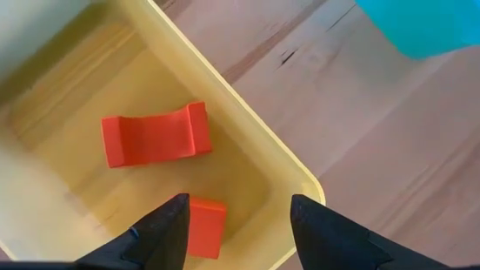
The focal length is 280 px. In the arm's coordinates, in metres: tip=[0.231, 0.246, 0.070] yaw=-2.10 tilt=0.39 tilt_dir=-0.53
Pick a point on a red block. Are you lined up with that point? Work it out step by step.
Red block: at (158, 138)
Where the gripper would land: (234, 192)
Gap right in the image ~ -0.047 m
Gap up in the image ~ 0.034 m
Image right, in the arm's axes = (cos(yaw), sin(yaw)) = (cos(-2.10), sin(-2.10)) = (-0.505, -0.863)
Image up, in the arm's axes = (-sin(yaw), cos(yaw)) = (0.863, -0.505)
Move = gap right * image right + gap up * image up = -0.047 * (-0.505, -0.863) + 0.034 * (0.863, -0.505) = (0.053, 0.023) m
Target = tip + move = (0.231, 0.246) + (0.053, 0.023) = (0.284, 0.269) m
Distance to move = sqrt(0.053**2 + 0.023**2) = 0.058 m
Lined up (within 0.02 m)? 0.058 >= 0.02, so no
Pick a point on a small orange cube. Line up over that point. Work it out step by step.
Small orange cube: at (206, 226)
Where the gripper would land: (234, 192)
Gap right in the image ~ -0.018 m
Gap up in the image ~ -0.017 m
Image right, in the arm's axes = (cos(yaw), sin(yaw)) = (cos(-2.10), sin(-2.10)) = (-0.505, -0.863)
Image up, in the arm's axes = (-sin(yaw), cos(yaw)) = (0.863, -0.505)
Move = gap right * image right + gap up * image up = -0.018 * (-0.505, -0.863) + (-0.017) * (0.863, -0.505) = (-0.006, 0.024) m
Target = tip + move = (0.231, 0.246) + (-0.006, 0.024) = (0.225, 0.270) m
Distance to move = sqrt((-0.006)**2 + 0.024**2) = 0.025 m
Lined up before moving (within 0.02 m)? 0.025 >= 0.02, so no
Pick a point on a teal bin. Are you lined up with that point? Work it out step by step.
Teal bin: at (430, 27)
Where the gripper would land: (234, 192)
Gap right in the image ~ 0.112 m
Gap up in the image ~ 0.097 m
Image right, in the arm's axes = (cos(yaw), sin(yaw)) = (cos(-2.10), sin(-2.10)) = (-0.505, -0.863)
Image up, in the arm's axes = (-sin(yaw), cos(yaw)) = (0.863, -0.505)
Move = gap right * image right + gap up * image up = 0.112 * (-0.505, -0.863) + 0.097 * (0.863, -0.505) = (0.027, -0.146) m
Target = tip + move = (0.231, 0.246) + (0.027, -0.146) = (0.258, 0.100) m
Distance to move = sqrt(0.027**2 + (-0.146)**2) = 0.148 m
Lined up (within 0.02 m)? 0.148 >= 0.02, so no
